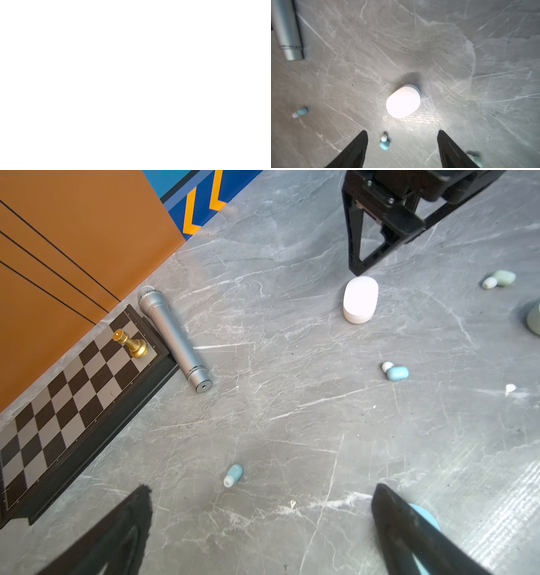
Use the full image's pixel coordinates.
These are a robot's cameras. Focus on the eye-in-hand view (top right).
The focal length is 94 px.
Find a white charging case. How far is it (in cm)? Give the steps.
Location: (403, 101)
Edges: (396, 90), (412, 113)
Apparent size = √((412 - 396)² + (113 - 90)²) = 28 px
True size ≈ 4.1 cm
Distance from the camera = focal length × true size / apparent size = 94 × 4.1 / 28 = 13.8 cm
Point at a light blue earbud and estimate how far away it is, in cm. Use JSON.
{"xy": [384, 143], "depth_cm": 18.6}
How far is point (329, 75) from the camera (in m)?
0.200
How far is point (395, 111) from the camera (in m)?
0.152
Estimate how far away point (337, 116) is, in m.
0.217
